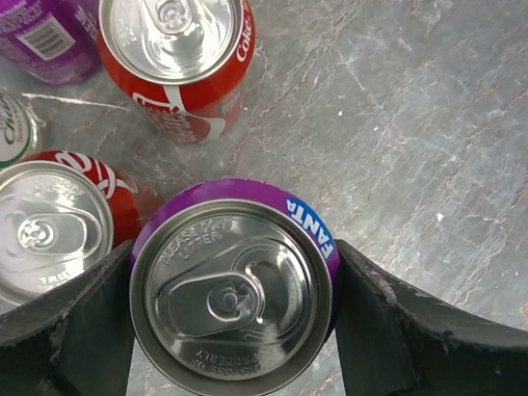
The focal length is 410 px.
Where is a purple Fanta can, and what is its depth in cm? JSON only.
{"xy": [237, 260], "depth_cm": 10.9}
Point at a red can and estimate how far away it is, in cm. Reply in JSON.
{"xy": [177, 35], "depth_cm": 15.1}
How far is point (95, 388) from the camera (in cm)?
9.2
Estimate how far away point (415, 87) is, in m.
0.271
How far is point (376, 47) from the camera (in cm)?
27.0
